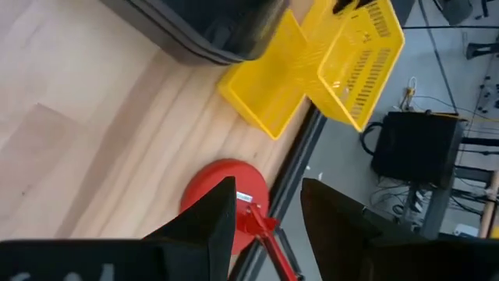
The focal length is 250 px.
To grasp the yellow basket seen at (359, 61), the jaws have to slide right.
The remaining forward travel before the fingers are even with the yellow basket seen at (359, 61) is 30.2 cm.
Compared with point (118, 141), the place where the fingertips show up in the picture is lower.
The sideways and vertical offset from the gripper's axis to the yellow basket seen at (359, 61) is 15.7 cm right and 3.7 cm up.
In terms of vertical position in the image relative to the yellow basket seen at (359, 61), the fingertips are further down.
